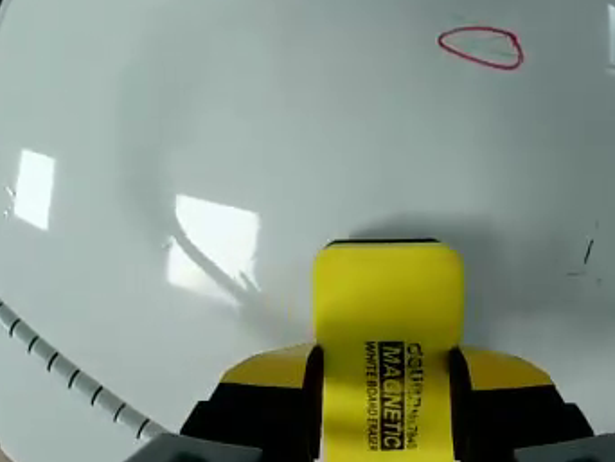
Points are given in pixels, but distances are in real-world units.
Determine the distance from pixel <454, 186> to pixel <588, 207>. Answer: about 6.5 cm
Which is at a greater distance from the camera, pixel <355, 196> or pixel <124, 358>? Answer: pixel <124, 358>
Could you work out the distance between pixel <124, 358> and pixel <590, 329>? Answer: about 24.2 cm
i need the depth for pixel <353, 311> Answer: about 11.1 cm
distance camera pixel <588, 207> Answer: about 13.3 cm
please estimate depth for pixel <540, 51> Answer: about 13.1 cm
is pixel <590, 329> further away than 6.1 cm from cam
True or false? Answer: true
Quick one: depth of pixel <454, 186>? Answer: about 14.6 cm
